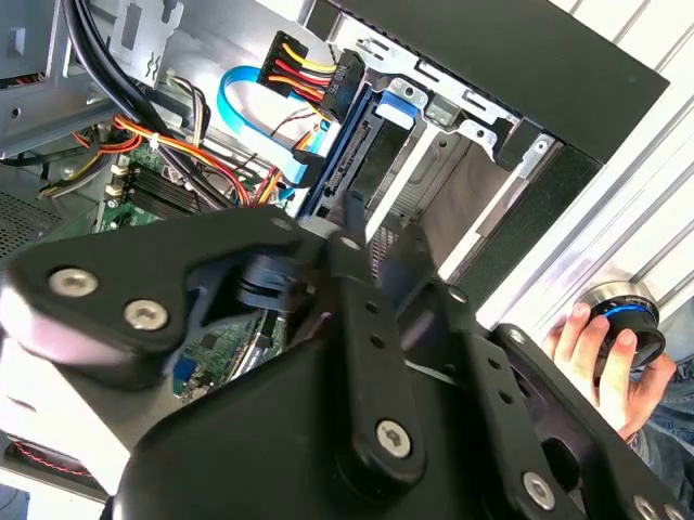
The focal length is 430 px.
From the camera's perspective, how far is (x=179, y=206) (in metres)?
0.371

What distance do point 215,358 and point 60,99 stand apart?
0.961 feet

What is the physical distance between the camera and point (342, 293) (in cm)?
9.5

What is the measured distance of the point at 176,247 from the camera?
0.088m

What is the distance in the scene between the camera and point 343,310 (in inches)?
3.53

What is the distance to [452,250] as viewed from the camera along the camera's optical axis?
20.5 cm

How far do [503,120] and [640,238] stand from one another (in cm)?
27.7

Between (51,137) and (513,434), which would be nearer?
(513,434)

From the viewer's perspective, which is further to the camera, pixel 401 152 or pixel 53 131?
pixel 53 131

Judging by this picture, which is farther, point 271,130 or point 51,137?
point 271,130

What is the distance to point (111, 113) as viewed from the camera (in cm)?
30.1

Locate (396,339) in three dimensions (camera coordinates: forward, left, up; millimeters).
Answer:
(88, -10, -17)

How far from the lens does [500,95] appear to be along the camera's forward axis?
0.531ft

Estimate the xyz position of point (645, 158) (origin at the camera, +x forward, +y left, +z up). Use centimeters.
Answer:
(34.0, -24.0, 7.9)

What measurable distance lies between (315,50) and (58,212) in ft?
0.820

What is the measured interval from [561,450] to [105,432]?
0.309ft

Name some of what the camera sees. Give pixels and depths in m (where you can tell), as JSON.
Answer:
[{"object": "round black knob", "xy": [626, 320], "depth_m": 0.366}, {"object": "flat light-blue cable", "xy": [226, 104]}, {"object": "disk", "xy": [345, 163], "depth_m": 0.201}]

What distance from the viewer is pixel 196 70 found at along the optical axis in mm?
331
